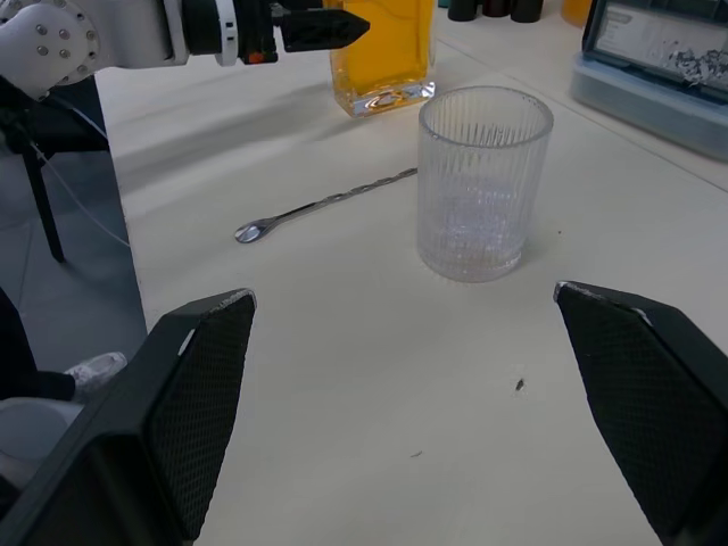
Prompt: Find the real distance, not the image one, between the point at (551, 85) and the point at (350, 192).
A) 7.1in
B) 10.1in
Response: B

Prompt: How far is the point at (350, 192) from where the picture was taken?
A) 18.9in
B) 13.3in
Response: B

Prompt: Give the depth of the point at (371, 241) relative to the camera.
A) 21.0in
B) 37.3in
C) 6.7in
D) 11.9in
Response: D

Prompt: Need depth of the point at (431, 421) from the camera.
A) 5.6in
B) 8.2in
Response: B

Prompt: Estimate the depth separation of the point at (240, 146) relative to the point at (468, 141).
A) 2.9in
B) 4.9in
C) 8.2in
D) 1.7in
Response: B

